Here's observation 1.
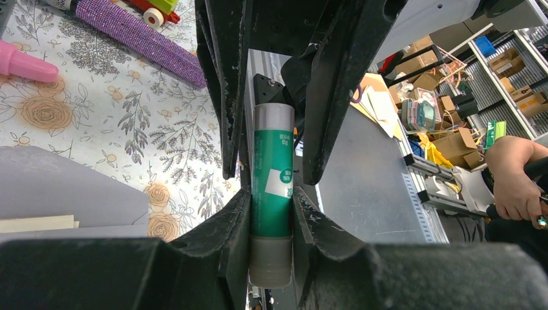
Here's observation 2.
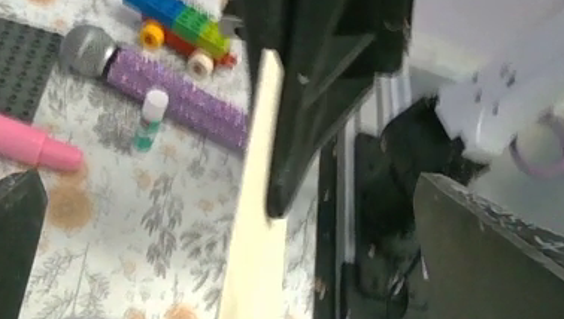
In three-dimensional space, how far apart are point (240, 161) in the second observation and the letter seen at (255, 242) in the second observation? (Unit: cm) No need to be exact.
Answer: About 46 centimetres.
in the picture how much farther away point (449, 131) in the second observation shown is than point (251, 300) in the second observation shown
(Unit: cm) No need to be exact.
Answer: 36 centimetres more distance.
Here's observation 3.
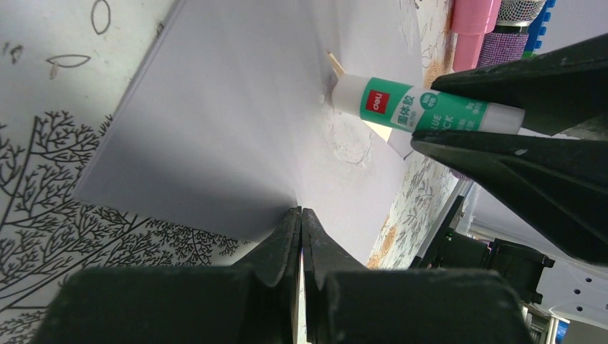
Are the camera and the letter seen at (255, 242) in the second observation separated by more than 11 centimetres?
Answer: yes
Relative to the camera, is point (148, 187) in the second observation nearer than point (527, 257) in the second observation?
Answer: no
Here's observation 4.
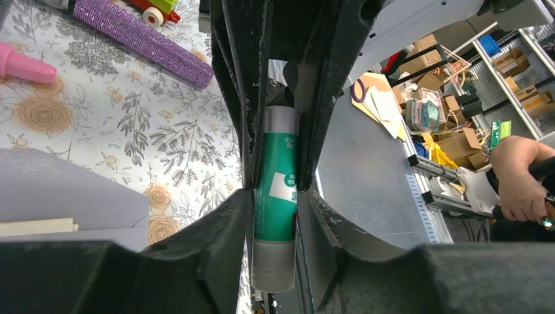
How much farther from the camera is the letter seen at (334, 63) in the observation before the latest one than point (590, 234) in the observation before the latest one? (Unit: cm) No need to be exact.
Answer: Estimated 4 centimetres.
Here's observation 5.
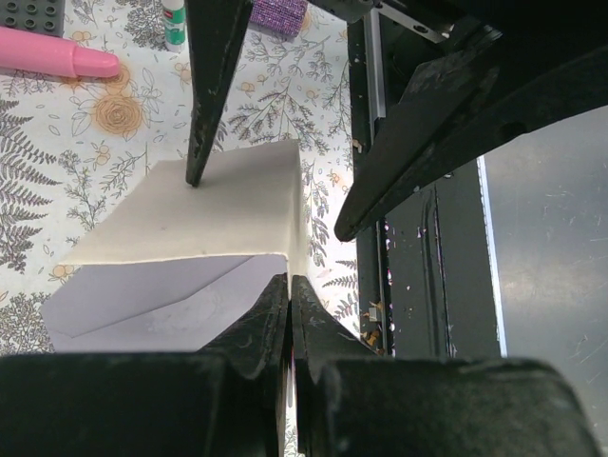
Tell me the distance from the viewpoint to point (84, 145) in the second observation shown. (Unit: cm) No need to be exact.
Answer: I'd estimate 60 centimetres.
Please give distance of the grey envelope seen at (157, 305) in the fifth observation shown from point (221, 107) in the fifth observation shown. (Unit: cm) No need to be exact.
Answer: Straight line: 27 centimetres.
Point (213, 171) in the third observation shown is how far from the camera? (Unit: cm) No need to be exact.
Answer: 11 centimetres or so.
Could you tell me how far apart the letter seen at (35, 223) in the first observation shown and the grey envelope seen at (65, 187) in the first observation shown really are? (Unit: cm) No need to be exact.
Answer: Estimated: 4 centimetres.
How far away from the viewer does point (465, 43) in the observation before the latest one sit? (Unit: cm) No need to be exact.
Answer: Close to 372 centimetres.
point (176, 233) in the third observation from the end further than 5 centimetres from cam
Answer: yes
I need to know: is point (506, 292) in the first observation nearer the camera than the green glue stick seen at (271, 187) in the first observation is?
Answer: yes
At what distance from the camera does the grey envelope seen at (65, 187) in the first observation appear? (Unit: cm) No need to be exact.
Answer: Estimated at 27 centimetres.
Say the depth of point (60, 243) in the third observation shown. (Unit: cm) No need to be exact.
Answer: I'd say 8 centimetres.
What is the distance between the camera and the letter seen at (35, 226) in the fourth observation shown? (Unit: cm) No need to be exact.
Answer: It's about 24 centimetres away.
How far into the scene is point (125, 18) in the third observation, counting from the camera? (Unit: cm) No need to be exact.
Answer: Approximately 7 centimetres.
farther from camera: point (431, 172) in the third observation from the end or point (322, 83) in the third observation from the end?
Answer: Farther: point (431, 172) in the third observation from the end
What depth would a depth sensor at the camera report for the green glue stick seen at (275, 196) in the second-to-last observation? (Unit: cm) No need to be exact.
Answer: The green glue stick seen at (275, 196) in the second-to-last observation sits about 12 centimetres away.
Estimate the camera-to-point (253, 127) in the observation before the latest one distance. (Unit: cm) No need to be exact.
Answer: About 12 centimetres.
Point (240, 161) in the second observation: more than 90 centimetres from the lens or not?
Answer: no
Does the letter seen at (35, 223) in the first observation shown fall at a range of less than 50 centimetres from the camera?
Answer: yes
